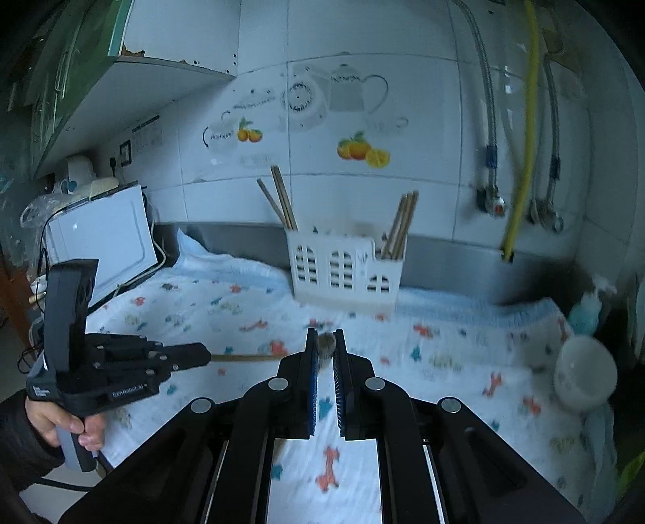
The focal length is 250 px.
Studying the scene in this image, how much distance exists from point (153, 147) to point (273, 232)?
488 millimetres

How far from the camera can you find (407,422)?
0.060 metres

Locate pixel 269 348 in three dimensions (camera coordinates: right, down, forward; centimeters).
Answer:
(-7.8, 10.9, 35.2)

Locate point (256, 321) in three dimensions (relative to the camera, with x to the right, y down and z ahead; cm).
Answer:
(-11.2, 8.0, 41.1)

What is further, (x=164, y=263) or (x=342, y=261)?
(x=164, y=263)

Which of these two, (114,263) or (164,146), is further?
(164,146)

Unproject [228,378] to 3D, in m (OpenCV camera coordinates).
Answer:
(-0.126, 0.141, 0.297)

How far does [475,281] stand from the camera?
424 mm

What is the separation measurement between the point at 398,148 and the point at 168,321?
532mm

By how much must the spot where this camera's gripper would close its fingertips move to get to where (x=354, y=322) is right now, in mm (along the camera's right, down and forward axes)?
(53, 43, 273)

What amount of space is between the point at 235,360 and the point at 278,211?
0.767 ft

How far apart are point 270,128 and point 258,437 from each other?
0.521 meters

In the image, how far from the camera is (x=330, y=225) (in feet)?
1.420

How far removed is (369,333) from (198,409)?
0.338m

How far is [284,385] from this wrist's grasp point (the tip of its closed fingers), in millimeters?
53

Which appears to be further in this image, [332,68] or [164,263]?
[164,263]

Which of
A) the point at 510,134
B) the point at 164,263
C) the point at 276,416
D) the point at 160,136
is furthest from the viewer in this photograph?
the point at 164,263

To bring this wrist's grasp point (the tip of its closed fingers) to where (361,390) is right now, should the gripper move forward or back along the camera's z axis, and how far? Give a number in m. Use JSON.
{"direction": "back", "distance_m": 0.050}

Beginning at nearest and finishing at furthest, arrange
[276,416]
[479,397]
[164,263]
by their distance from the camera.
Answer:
[276,416], [479,397], [164,263]

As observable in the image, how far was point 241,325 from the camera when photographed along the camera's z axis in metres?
0.400

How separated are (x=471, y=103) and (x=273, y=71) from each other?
1.273 ft

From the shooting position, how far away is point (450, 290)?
0.450 meters

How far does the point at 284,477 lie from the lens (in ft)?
0.599

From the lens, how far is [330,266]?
398mm

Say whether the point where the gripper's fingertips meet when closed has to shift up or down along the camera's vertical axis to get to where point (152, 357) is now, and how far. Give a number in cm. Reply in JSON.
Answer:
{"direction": "down", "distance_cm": 3.5}

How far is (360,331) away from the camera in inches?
15.08

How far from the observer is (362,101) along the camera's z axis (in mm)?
367
